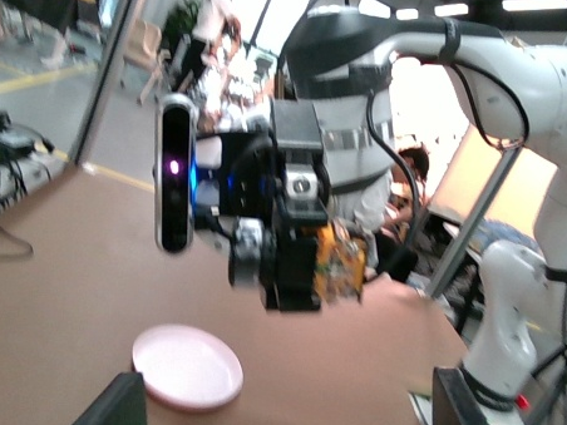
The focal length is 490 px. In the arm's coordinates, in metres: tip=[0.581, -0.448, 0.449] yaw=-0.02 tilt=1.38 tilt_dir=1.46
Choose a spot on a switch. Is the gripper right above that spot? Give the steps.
Switch: at (336, 263)
Going straight down, the gripper lands: below the picture
Offset right in the picture ≈ 0.039 m
Offset up in the picture ≈ 0.191 m
Picture right, in the arm's axes = (cos(yaw), sin(yaw)) = (cos(-0.02), sin(-0.02)) = (1.000, -0.020)
Picture up, in the arm's axes = (-sin(yaw), cos(yaw)) = (0.020, 1.000)
Move = offset right · picture right + offset up · picture up = 0.039 · (1.000, -0.020) + 0.191 · (0.020, 1.000) = (0.043, 0.190) m
New position = tip + move = (0.581, -0.448) + (0.043, 0.190) = (0.624, -0.258) m
Length of the move = √(0.043² + 0.190²) = 0.195 m
Lined up (within 0.02 m)? 0.195 ≥ 0.02, so no
